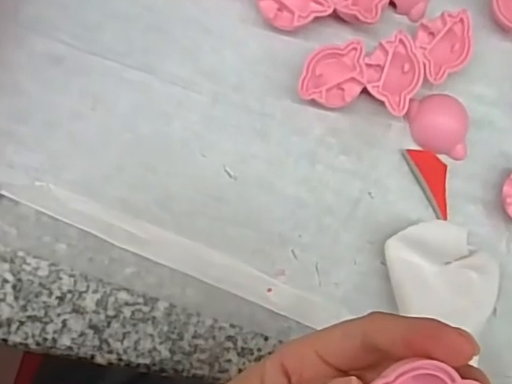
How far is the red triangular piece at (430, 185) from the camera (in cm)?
27.9
